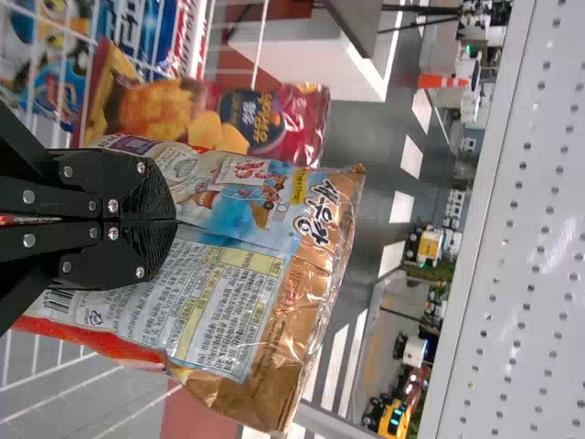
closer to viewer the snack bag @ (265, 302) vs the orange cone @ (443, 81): The snack bag.
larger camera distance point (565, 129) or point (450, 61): Point (450, 61).
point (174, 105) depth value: 33.2 cm.
